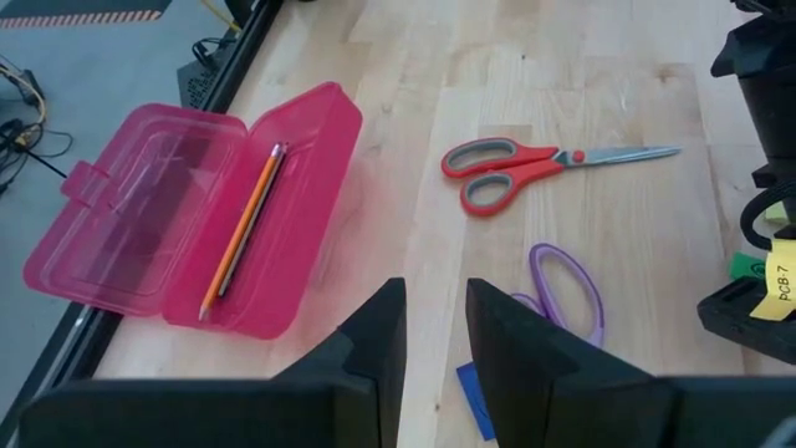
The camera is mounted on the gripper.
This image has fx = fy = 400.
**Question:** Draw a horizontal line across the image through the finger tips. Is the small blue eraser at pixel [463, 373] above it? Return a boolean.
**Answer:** False.

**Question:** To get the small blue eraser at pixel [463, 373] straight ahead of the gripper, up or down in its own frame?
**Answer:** Down.

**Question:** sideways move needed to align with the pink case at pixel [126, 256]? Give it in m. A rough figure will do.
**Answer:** 0.27 metres to the left.

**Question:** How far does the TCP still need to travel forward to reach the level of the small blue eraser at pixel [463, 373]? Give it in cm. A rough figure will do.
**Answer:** Approx. 13 centimetres.

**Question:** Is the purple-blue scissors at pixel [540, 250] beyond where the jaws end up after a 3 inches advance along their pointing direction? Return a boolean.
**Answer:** True

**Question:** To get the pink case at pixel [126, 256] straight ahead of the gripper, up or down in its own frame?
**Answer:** Down.

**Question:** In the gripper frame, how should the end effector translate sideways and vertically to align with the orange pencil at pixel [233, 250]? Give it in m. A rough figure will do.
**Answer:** 0.16 metres to the left / 0.09 metres down.

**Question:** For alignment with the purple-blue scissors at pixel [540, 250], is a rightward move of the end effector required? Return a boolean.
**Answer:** True

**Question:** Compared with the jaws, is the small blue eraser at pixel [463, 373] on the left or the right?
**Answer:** Right.

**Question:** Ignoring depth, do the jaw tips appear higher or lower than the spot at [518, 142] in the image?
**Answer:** Lower.

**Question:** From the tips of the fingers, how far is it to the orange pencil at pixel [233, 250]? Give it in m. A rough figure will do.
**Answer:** Approx. 0.30 metres.

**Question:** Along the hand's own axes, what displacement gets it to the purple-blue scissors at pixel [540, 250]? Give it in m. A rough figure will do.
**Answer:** 0.10 metres to the right / 0.07 metres down / 0.19 metres forward.

